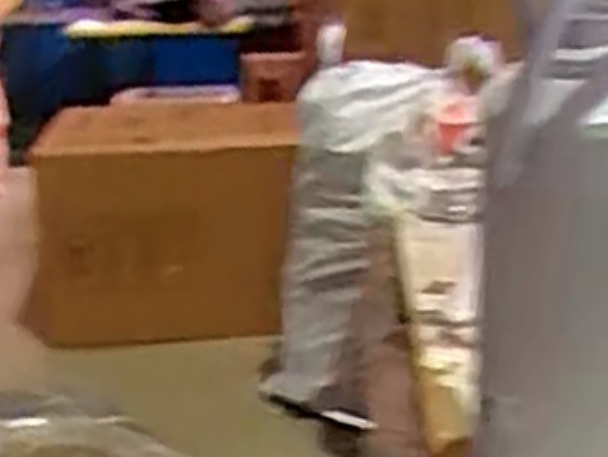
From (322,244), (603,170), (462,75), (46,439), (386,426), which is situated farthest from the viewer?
(322,244)

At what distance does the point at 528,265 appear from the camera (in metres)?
0.88

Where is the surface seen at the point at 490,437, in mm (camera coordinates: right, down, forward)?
(145, 162, 913)

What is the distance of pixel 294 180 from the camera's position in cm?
255.3

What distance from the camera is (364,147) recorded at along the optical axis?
6.974 feet

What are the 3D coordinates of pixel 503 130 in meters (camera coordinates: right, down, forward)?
(0.135, -0.066, 0.807)

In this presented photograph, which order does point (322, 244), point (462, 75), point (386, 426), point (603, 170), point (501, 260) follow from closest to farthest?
point (603, 170), point (501, 260), point (386, 426), point (462, 75), point (322, 244)

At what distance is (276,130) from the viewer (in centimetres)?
264.8

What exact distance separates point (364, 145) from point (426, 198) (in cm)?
28.0

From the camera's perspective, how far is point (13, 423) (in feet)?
4.29

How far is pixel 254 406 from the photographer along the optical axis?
2896 mm

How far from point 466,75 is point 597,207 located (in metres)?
1.23

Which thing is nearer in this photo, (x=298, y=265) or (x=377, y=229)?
(x=377, y=229)

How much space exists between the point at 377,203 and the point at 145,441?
38.48 inches

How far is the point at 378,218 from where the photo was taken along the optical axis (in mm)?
2141

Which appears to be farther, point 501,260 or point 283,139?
point 283,139

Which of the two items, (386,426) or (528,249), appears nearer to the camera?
(528,249)

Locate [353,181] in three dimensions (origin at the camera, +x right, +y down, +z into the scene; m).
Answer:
(0.092, -0.087, 2.223)

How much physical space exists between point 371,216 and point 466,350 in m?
0.93

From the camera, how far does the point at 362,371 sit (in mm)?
2310

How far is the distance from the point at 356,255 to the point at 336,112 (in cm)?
39.7

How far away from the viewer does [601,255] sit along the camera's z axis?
0.86m

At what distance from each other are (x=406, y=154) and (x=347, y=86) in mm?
620
